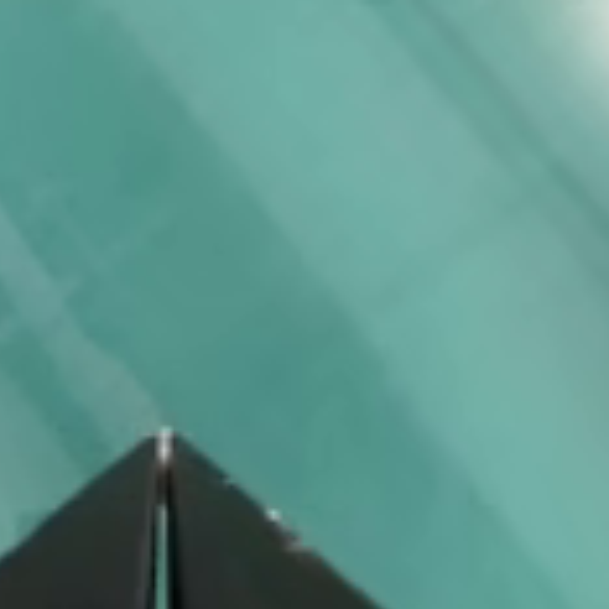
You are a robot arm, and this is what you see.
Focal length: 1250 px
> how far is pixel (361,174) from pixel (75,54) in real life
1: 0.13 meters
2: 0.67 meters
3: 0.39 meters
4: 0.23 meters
1
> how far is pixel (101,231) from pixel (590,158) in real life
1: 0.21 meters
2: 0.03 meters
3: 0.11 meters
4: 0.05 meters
1
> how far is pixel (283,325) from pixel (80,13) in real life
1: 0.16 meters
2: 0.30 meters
1
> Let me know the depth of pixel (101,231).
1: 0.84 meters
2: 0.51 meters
2
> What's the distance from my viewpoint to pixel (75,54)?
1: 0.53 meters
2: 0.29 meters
1
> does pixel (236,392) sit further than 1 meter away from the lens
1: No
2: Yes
1
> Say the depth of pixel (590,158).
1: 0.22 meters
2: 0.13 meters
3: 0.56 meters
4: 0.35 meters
3
